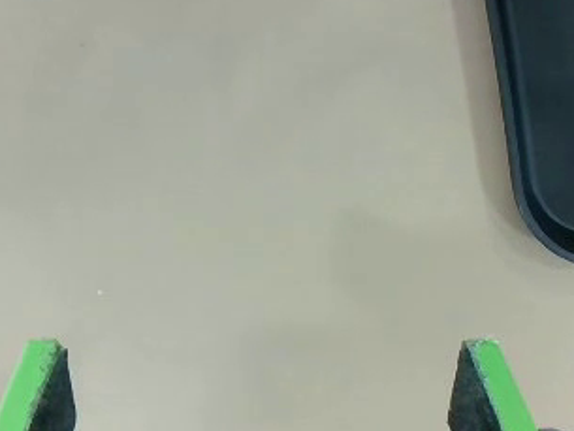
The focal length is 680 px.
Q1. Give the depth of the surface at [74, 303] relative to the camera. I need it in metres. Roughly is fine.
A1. The camera is 0.35 metres from the surface at [74, 303].

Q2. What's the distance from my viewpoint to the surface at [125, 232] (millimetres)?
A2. Approximately 339 millimetres.

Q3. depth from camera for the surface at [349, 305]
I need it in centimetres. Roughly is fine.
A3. I'd say 36 centimetres.

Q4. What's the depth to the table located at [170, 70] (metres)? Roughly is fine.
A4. Depth: 0.32 metres.

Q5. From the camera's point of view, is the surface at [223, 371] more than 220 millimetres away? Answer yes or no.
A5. Yes

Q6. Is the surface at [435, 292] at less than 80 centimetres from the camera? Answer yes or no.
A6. Yes

